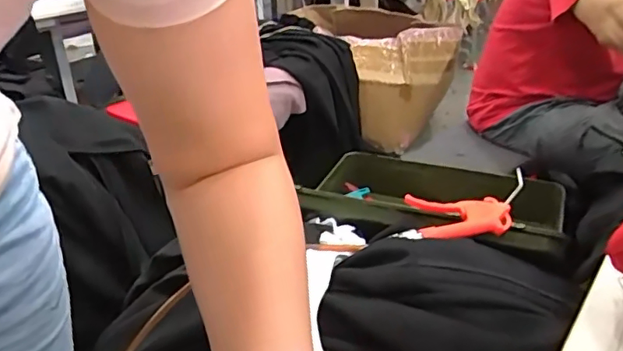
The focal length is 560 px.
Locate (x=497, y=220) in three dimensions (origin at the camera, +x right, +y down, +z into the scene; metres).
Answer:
(0.230, 0.055, 0.694)

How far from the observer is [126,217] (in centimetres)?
143.4

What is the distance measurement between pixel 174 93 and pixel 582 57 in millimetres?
1161

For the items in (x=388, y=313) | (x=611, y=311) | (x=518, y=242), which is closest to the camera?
(x=611, y=311)

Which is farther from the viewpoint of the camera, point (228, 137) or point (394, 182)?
point (394, 182)

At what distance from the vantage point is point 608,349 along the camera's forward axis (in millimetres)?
455

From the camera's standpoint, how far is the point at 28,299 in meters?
0.501

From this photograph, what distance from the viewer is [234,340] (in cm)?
27.9

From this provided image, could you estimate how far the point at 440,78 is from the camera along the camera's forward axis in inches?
96.53

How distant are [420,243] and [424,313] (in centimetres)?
9.1

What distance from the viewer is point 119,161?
4.882 feet

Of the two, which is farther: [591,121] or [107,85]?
[107,85]

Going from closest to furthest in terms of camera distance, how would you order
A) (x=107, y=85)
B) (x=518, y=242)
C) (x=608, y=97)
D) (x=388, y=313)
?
(x=388, y=313), (x=518, y=242), (x=608, y=97), (x=107, y=85)

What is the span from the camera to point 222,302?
0.981 ft

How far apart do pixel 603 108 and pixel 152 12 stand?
4.245ft

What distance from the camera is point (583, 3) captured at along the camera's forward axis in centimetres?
100.8

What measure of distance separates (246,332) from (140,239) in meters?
1.278

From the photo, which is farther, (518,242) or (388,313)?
(518,242)

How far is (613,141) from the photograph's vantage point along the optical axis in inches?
45.17

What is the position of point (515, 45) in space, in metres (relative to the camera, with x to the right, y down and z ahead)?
(0.482, -0.306, 1.323)

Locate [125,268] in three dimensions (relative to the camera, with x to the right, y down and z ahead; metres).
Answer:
(-0.435, 0.218, 1.314)

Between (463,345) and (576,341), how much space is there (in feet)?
0.334

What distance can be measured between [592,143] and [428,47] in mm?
1293
